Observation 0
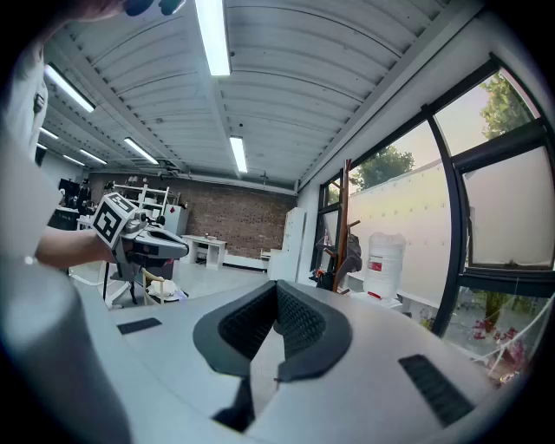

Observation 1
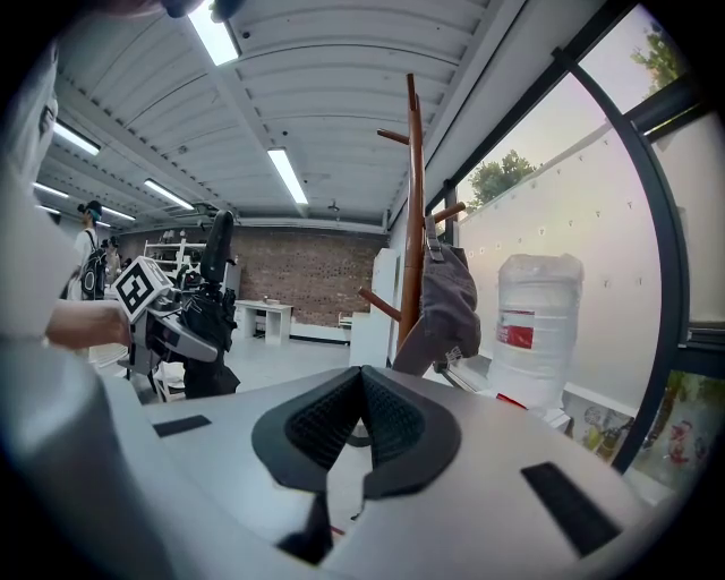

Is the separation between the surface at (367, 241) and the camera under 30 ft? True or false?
True.

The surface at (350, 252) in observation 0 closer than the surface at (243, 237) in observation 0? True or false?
True.

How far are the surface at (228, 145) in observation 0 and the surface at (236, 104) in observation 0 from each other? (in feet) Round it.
3 ft.

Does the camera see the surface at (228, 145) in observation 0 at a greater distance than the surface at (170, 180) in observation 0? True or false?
False.

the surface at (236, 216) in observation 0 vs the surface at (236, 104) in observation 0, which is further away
The surface at (236, 216) in observation 0.

